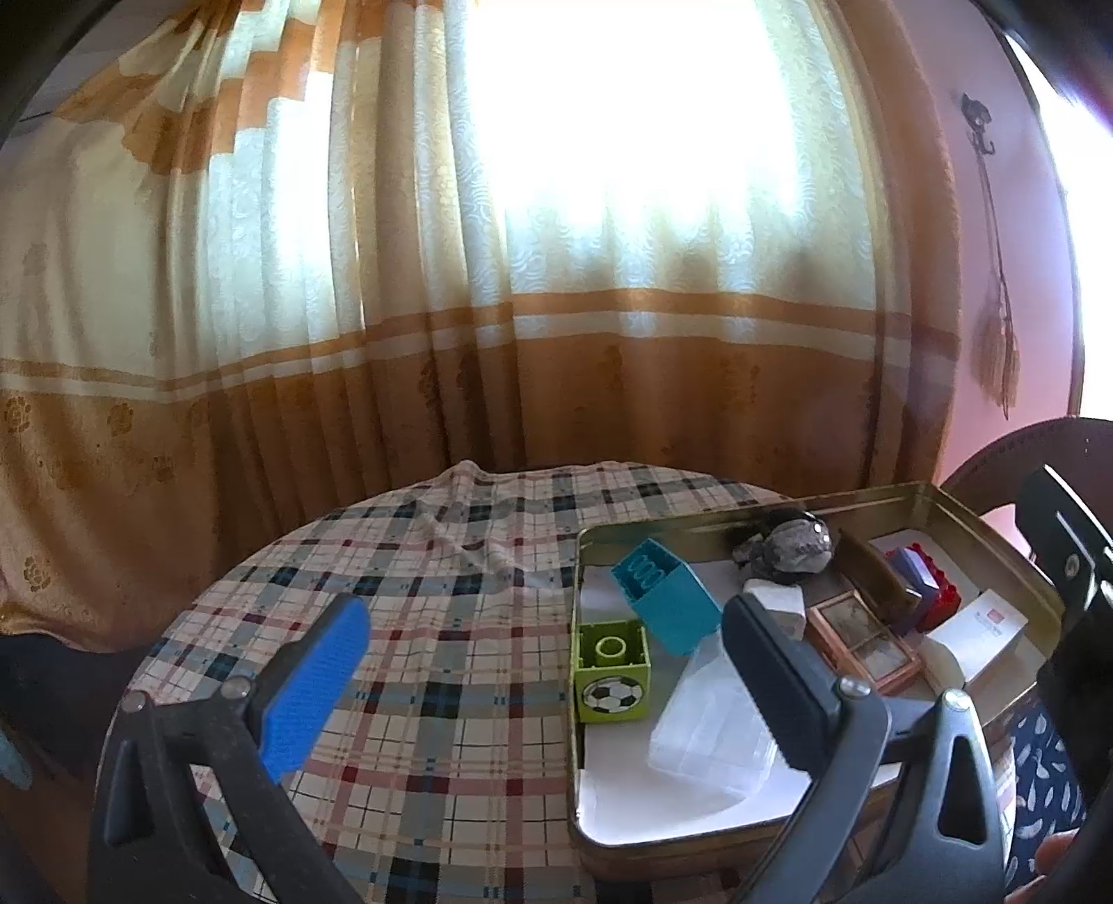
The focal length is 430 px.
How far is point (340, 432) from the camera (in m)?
0.810
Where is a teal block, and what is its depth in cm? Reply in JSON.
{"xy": [668, 599], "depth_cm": 18.3}
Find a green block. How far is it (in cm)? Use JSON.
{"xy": [613, 675], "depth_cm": 16.3}
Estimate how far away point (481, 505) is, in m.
0.404
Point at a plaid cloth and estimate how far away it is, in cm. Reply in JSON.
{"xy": [432, 557], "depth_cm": 33.6}
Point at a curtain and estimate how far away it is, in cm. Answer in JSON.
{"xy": [348, 279], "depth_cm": 65.7}
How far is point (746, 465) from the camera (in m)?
0.540
